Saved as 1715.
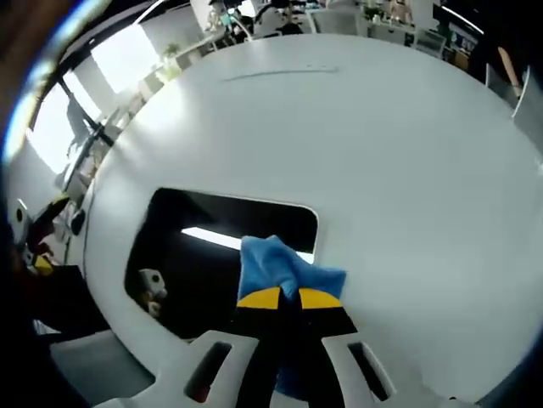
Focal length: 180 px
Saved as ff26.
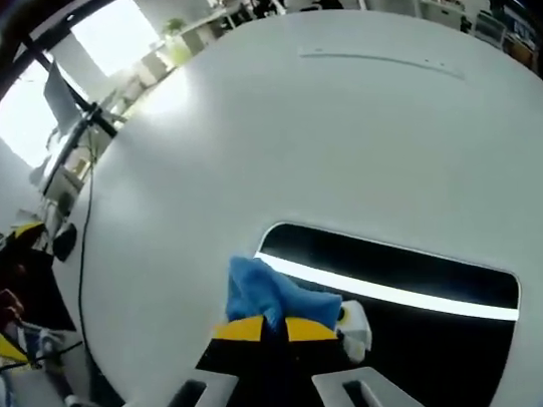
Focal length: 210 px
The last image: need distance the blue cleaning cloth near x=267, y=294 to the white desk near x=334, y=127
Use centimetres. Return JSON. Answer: {"answer_cm": 17}
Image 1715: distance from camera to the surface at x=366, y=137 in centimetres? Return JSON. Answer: {"answer_cm": 19}
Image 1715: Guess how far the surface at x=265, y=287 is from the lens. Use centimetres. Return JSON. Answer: {"answer_cm": 11}
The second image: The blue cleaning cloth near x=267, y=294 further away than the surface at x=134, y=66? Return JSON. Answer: {"answer": false}
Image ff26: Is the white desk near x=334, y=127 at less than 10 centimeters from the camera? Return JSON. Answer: {"answer": false}
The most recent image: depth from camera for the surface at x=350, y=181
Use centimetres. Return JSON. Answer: {"answer_cm": 17}
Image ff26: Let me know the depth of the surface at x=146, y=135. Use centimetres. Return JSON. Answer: {"answer_cm": 34}
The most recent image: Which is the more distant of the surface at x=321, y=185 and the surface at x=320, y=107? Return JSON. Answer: {"answer": "surface at x=320, y=107"}
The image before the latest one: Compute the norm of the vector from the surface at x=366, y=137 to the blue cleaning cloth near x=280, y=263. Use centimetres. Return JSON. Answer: {"answer_cm": 17}
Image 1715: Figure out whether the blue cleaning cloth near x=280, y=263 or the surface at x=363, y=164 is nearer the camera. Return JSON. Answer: {"answer": "blue cleaning cloth near x=280, y=263"}
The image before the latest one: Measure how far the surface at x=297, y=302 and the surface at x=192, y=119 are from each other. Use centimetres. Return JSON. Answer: {"answer_cm": 35}
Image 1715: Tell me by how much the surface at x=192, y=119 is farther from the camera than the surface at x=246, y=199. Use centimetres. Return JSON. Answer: {"answer_cm": 11}
